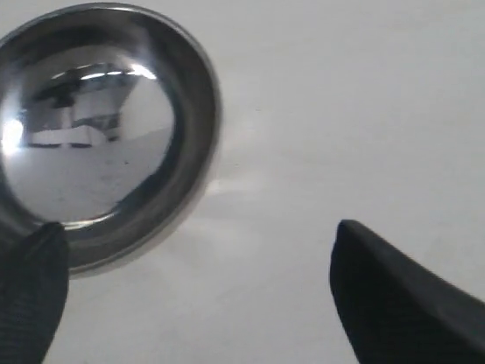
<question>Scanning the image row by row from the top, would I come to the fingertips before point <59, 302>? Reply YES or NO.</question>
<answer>YES</answer>
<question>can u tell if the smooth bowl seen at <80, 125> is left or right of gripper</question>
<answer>left</answer>
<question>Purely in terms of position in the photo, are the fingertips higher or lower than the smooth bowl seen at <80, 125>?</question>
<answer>lower</answer>
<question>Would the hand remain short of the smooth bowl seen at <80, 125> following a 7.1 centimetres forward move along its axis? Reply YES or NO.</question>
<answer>YES</answer>
